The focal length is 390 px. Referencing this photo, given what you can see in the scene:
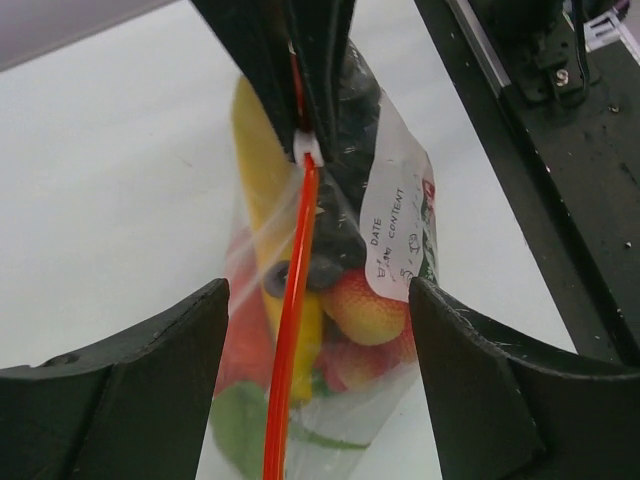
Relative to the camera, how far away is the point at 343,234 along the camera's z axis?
184 millimetres

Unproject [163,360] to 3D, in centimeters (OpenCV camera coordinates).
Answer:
(-3.7, 2.8, 8.8)

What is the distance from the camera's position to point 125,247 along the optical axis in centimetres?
42.5

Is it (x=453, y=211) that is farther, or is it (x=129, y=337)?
(x=453, y=211)

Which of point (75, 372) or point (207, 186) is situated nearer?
point (75, 372)

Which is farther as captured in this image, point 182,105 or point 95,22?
point 95,22

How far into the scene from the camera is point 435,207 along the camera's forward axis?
1.197 feet

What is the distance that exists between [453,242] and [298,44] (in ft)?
0.904

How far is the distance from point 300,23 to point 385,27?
39.0 centimetres

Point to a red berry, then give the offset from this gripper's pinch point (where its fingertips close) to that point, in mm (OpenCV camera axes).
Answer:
[365, 305], offset (22, 14, 33)

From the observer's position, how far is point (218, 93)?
466 millimetres

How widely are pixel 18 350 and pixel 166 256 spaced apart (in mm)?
191

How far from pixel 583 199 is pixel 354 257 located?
0.271 m

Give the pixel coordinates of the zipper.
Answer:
(285,380)

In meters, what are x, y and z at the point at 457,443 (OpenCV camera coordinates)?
(0.035, 0.053, 0.099)

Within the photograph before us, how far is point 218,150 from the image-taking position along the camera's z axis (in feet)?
1.443

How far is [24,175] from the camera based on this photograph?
0.491 meters

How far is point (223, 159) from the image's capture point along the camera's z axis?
1.425 feet

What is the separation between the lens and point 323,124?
0.144m
